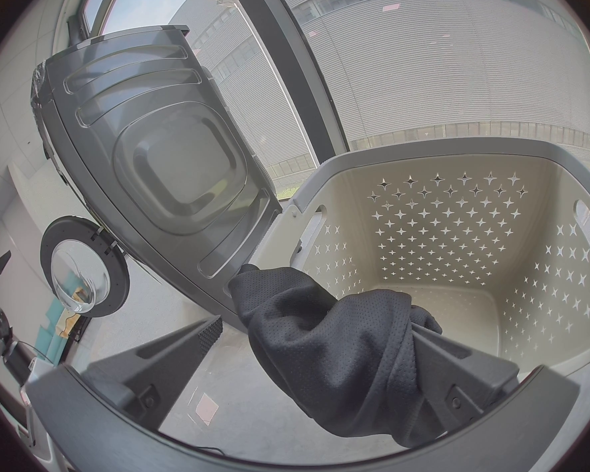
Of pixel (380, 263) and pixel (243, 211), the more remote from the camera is pixel (243, 211).
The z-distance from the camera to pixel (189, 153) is 30.6 centimeters.
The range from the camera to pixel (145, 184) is 23.9 centimeters.
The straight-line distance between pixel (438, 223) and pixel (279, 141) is 65.8 centimeters.
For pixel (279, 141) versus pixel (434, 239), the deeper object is pixel (279, 141).
